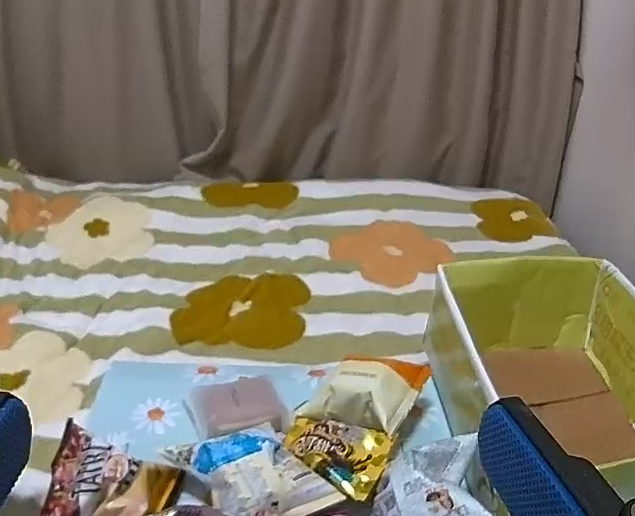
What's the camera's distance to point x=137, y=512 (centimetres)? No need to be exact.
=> 39 centimetres
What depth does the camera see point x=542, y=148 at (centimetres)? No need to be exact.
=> 159 centimetres
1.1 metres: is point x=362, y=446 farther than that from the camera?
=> No
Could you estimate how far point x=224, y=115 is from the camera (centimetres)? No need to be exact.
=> 148 centimetres
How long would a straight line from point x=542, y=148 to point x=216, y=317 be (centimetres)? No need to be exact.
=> 119 centimetres
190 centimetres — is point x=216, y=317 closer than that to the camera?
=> Yes
